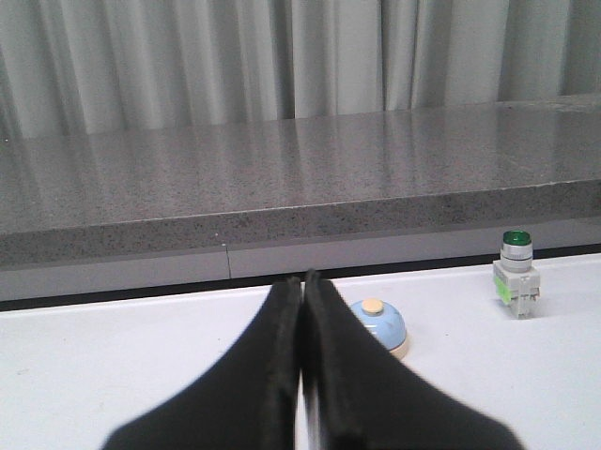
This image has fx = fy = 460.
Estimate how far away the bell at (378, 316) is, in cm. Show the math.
Physical size: about 5.1 cm
Edges: (362, 300), (405, 342)
Apparent size = sqrt((405 - 362)^2 + (342 - 300)^2) = 60 px
Depth = focal length * physical size / apparent size = 460 * 5.1 / 60 = 39.1 cm
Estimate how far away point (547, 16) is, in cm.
113.4
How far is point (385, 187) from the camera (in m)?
0.554
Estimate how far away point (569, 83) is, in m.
1.195
